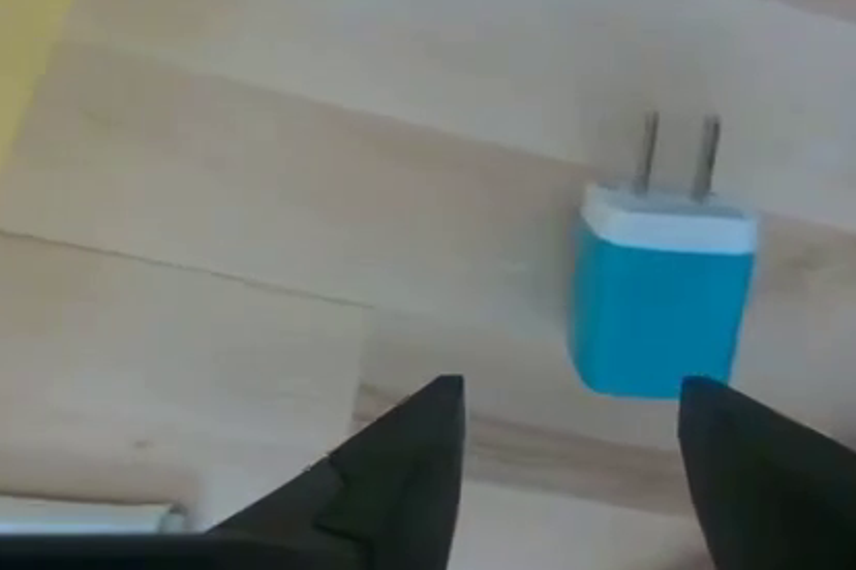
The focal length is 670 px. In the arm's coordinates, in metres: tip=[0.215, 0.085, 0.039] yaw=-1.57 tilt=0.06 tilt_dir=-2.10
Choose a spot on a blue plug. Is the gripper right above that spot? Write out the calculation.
Blue plug: at (666, 242)
Going straight down, the gripper lands at: (547, 275)
Offset right in the picture: about 0.021 m
Offset up in the picture: about 0.016 m
Picture right, in the arm's axes = (cos(yaw), sin(yaw)) = (cos(-1.57), sin(-1.57)) = (0.001, -1.000)
Picture up, in the arm's axes = (-sin(yaw), cos(yaw)) = (1.000, 0.001)
Move = offset right * picture right + offset up * picture up = 0.021 * (0.001, -1.000) + 0.016 * (1.000, 0.001) = (0.016, -0.021) m
New position = tip + move = (0.215, 0.085) + (0.016, -0.021) = (0.231, 0.064) m
Length of the move = sqrt(0.016^2 + (-0.021)^2) = 0.026 m
Lined up (within 0.02 m)? 0.026 >= 0.02, so no
